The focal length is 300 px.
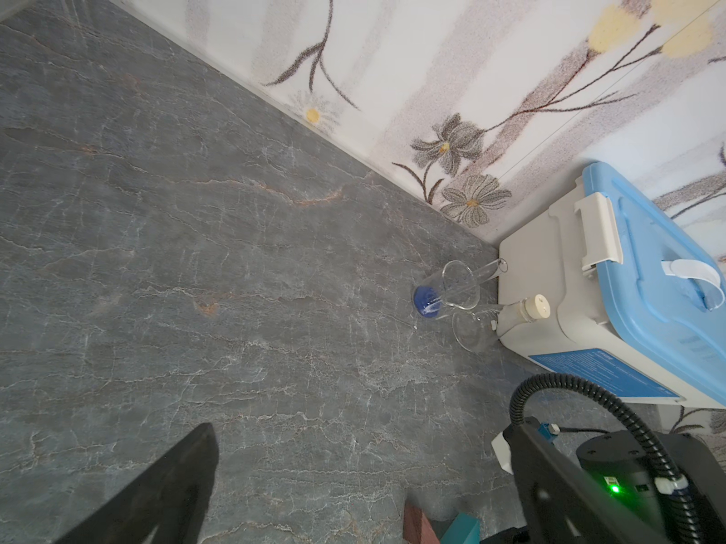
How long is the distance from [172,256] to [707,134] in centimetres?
62.6

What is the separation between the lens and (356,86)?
402 mm

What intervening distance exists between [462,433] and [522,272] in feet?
0.780

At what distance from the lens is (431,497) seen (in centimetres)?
32.9

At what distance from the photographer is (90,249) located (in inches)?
10.17

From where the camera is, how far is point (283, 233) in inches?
13.85

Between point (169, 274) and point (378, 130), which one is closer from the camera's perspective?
point (169, 274)

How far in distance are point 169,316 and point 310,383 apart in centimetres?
14.3

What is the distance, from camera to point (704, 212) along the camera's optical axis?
1.495 feet

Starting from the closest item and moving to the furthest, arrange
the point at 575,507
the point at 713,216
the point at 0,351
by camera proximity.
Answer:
the point at 575,507 → the point at 0,351 → the point at 713,216

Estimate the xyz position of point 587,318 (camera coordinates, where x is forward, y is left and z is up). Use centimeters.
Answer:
(34.0, -24.9, -4.8)

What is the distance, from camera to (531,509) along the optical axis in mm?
83

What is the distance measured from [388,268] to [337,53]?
26.0cm

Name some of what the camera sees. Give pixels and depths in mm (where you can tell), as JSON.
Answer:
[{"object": "glass beaker", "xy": [450, 292]}, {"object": "corked flask", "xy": [525, 310], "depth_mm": 352}]

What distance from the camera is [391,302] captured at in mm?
392

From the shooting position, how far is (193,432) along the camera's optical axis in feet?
0.305

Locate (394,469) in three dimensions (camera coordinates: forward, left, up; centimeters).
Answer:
(32.0, -3.3, -19.4)

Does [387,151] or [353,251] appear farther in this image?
[387,151]
